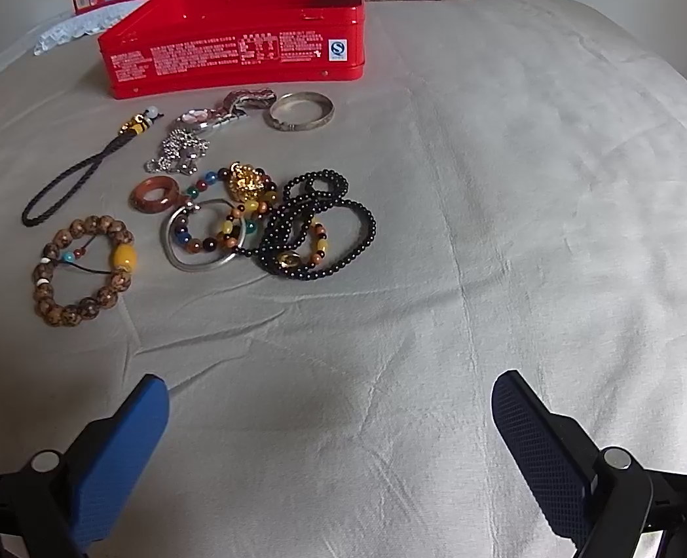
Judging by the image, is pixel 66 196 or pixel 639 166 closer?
pixel 66 196

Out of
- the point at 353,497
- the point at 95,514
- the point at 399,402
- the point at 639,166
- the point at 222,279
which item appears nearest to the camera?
the point at 95,514

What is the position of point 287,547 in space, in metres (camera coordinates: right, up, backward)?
(-0.019, -0.098, -0.121)

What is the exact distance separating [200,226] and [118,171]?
0.10 metres

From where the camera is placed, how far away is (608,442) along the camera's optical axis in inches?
5.65

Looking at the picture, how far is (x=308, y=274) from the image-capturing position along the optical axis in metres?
0.19

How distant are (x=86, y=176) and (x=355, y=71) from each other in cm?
23.5

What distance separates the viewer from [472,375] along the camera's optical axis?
0.16m

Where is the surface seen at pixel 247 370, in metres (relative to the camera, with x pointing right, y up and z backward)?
(-0.040, -0.039, -0.164)

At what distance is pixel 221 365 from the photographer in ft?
0.54

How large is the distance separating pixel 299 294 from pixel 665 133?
15.92 inches

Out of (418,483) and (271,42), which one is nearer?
(418,483)

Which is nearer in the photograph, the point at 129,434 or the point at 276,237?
the point at 129,434

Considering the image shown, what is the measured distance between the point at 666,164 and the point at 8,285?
518 millimetres

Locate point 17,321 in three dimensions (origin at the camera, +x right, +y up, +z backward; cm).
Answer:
(-18.5, -2.7, -17.2)

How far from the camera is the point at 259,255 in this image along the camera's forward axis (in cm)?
19.8

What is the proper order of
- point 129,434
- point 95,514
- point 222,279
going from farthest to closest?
point 222,279 → point 129,434 → point 95,514

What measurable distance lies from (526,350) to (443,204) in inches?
3.84

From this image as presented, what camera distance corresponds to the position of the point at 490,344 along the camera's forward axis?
0.563 ft

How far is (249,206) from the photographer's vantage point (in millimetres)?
207

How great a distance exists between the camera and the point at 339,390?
159 millimetres

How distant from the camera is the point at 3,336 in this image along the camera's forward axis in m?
0.17

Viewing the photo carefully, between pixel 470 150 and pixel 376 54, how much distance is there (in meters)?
0.18
